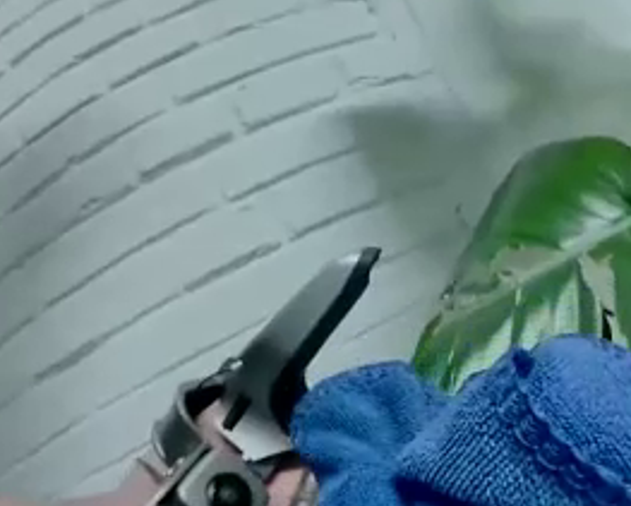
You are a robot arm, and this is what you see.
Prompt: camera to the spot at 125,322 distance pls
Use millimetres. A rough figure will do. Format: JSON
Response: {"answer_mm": 439}

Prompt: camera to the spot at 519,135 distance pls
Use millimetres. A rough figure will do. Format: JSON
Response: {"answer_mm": 441}

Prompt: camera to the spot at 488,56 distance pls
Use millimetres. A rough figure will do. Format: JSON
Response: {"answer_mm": 449}

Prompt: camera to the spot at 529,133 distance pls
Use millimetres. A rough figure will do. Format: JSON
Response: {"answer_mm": 441}

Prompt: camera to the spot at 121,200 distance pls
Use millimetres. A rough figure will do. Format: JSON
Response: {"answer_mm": 449}

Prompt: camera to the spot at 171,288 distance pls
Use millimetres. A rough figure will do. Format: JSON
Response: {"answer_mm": 440}

